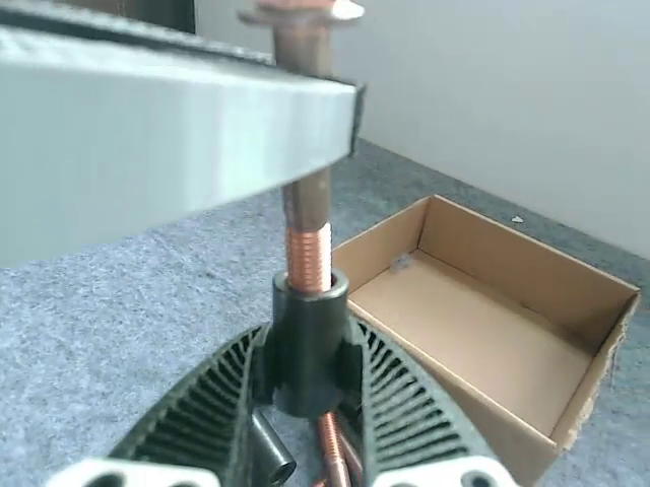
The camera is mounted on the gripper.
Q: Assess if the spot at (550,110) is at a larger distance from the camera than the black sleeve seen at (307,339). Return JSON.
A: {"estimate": true}
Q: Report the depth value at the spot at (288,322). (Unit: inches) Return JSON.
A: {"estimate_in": 4.3}
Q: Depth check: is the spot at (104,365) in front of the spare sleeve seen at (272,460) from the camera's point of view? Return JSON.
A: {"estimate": false}
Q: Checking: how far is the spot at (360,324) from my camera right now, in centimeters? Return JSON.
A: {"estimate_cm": 12.2}
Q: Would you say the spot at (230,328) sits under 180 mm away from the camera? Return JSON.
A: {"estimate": false}
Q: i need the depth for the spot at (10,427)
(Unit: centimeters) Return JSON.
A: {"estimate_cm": 22.0}
